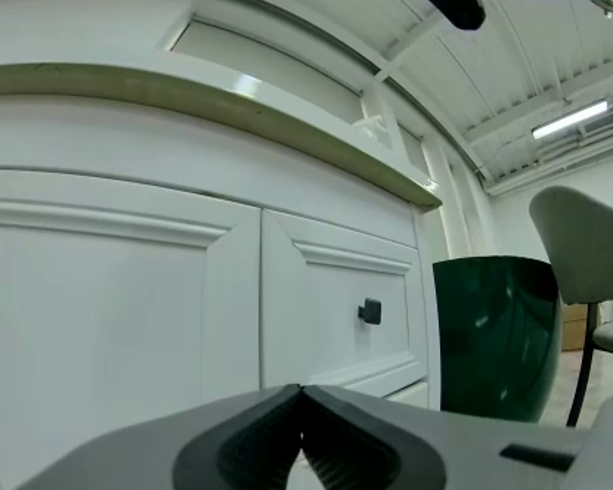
Let me check the distance from the surface at x=461, y=182 to the surface at x=240, y=406. -> Roughly 3568 mm in a straight line.
Camera distance of the surface at x=240, y=406? -> The surface at x=240, y=406 sits about 73 mm away.
Estimate depth: the surface at x=364, y=288. -> Around 279 mm.
